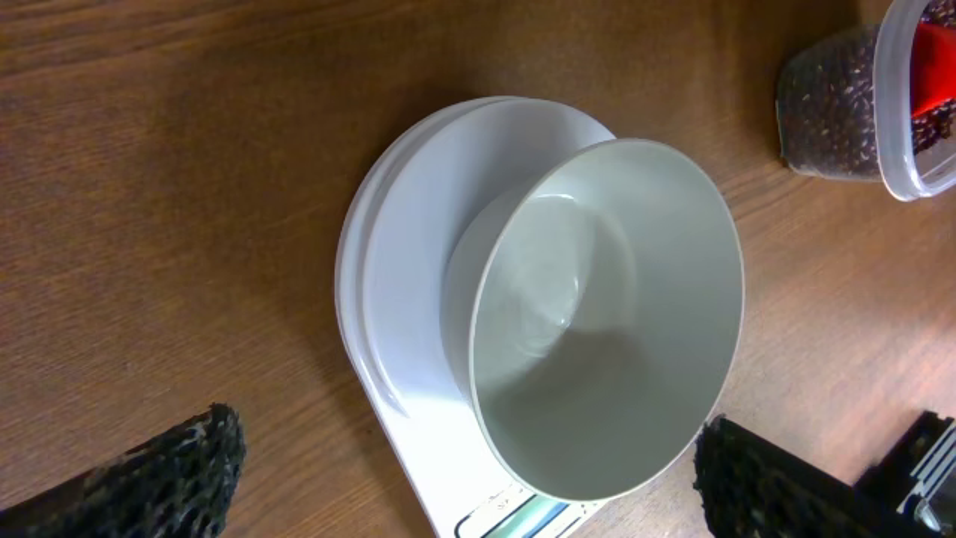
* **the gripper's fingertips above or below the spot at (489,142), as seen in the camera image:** Below.
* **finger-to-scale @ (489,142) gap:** 12 cm.
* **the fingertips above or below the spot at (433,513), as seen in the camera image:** Above.
